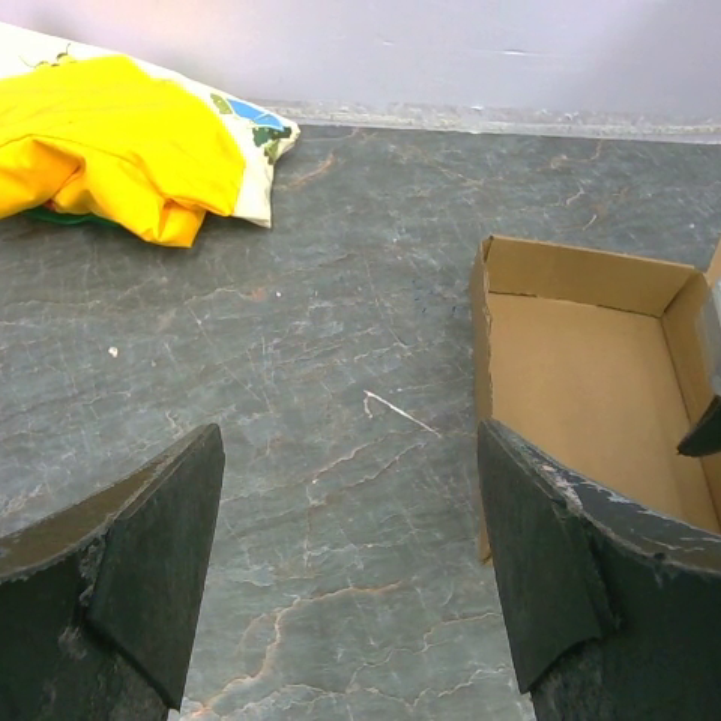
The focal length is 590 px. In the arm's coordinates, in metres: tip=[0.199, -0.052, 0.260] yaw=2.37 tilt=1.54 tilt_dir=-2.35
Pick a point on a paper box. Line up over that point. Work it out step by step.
Paper box: at (583, 376)
Spot straight below the gripper: (297, 650)
Error right in the image ≈ 0.230 m
Error up in the image ≈ 0.213 m
Image right, in the arm's axes = (cos(yaw), sin(yaw)) = (cos(2.37), sin(2.37)) = (-0.717, 0.697)
Image up, in the arm's axes = (-sin(yaw), cos(yaw)) = (-0.697, -0.717)
Move = error right × image right + error up × image up = 0.230 × (-0.717, 0.697) + 0.213 × (-0.697, -0.717) = (-0.313, 0.008) m
Target = tip + move = (0.199, -0.052) + (-0.313, 0.008) = (-0.114, -0.044) m
Distance to move = √((-0.313)² + 0.008²) = 0.313 m
Lined up to begin with (within 0.02 m)? 0.313 ≥ 0.02, so no
